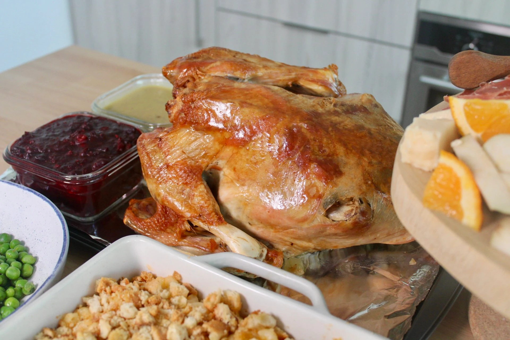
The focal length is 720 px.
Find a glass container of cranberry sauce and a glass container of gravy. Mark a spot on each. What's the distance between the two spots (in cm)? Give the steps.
Glass container of cranberry sauce: pixel (79, 162), depth ~ 82.9 cm
Glass container of gravy: pixel (137, 102), depth ~ 108.9 cm
Offset across the image ~ 9.8 cm
Depth offset = 108.9 - 82.9 = 26.0 cm
Distance = sqrt(offset across the image**2 + depth offset**2) = sqrt(9.8**2 + 26.0**2) = 27.8 cm
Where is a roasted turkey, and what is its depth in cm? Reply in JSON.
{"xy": [267, 161], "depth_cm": 73.5}
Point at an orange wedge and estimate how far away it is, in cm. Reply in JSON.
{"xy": [454, 191], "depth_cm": 52.9}
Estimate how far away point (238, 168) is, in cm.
74.6
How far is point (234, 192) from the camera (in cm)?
74.7
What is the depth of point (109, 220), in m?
0.839
